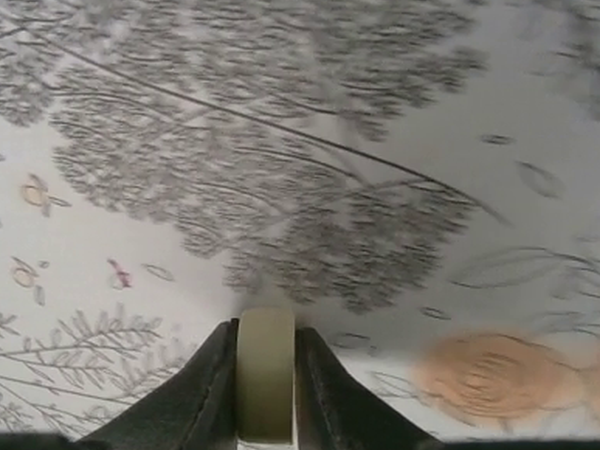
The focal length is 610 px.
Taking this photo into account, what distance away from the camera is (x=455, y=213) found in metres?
0.122

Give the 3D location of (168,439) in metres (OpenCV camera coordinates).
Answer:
(-0.017, 0.028, 0.077)

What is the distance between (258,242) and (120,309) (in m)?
0.048

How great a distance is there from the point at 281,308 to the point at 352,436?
6.8 centimetres

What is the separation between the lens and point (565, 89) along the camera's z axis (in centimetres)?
10.6

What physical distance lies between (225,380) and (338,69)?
0.060 meters

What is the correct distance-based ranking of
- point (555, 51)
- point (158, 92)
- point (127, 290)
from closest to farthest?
1. point (555, 51)
2. point (158, 92)
3. point (127, 290)

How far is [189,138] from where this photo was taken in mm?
128

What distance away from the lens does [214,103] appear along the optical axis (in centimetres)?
12.2

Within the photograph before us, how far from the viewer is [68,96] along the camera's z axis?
130 millimetres

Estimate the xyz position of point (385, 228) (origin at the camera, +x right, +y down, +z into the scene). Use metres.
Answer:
(0.018, 0.001, 0.128)

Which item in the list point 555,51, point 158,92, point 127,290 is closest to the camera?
point 555,51

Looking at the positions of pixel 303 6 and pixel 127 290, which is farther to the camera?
pixel 127 290

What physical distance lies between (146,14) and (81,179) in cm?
4.3

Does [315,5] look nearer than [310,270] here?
Yes

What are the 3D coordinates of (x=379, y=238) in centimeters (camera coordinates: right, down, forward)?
(1.6, 0.3, 12.9)

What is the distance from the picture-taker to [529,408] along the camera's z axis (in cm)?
14.3

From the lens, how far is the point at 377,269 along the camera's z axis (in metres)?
0.133

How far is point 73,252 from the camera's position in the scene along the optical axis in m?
0.152

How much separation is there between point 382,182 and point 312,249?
0.075ft

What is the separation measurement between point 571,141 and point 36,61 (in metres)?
0.106

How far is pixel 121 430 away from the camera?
0.262 feet
